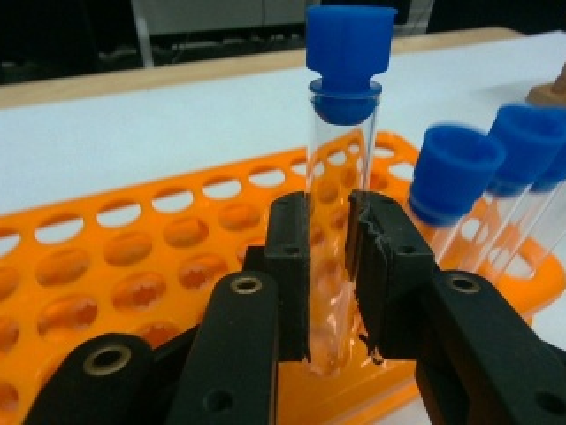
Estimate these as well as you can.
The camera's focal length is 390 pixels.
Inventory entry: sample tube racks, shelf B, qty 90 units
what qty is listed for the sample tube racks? The entry lists 90 units.
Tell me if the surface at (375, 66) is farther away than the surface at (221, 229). No.
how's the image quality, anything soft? A bit soft and low-res, with a blurry background.
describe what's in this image A black two-finger gripper is holding a clear, blue-capped test tube over an orange rack, with more capped tubes off to the right.
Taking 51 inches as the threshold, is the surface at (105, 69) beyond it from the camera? Yes.
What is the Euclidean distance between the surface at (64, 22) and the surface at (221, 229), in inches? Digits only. 63.3
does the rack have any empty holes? Yes, plenty of them.
